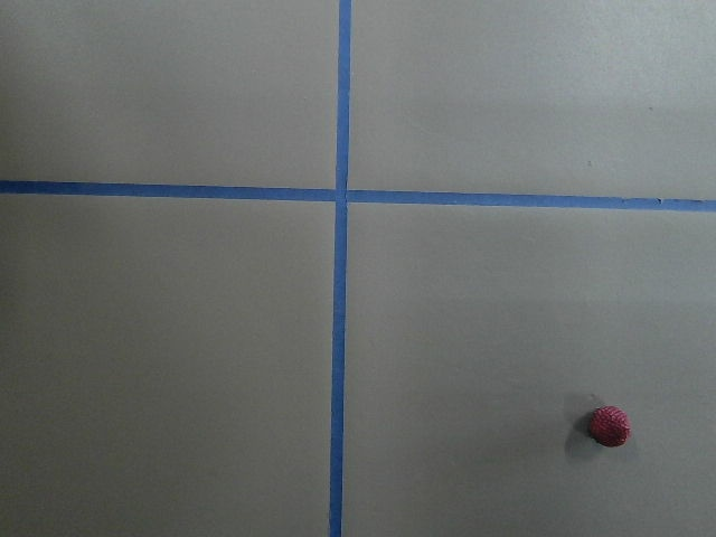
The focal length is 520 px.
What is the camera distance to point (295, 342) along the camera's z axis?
1.348ft

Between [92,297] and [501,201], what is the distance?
0.334 meters

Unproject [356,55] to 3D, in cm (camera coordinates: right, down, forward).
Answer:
(-0.2, -17.6, 42.4)

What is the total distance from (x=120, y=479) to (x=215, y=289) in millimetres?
162

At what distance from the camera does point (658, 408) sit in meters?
0.424

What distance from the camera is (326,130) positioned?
0.420 m

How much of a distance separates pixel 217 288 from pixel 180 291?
0.029 meters

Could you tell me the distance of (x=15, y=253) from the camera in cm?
40.2

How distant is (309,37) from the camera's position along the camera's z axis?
1.387 feet

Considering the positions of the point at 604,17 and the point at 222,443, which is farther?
the point at 604,17

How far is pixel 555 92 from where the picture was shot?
43.1 centimetres

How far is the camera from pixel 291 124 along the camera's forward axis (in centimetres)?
41.9

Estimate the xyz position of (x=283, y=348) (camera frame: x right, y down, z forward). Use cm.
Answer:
(-5.9, 6.1, 41.0)

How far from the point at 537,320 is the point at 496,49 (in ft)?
0.740

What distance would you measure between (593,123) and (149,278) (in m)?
0.382

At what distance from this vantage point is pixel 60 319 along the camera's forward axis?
0.402 m

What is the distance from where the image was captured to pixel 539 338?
1.383ft

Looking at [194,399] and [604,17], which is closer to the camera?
[194,399]

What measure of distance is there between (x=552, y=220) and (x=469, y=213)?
69 mm

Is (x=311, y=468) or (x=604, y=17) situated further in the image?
(x=604, y=17)

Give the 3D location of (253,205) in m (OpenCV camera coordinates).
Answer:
(-0.084, -0.053, 0.414)
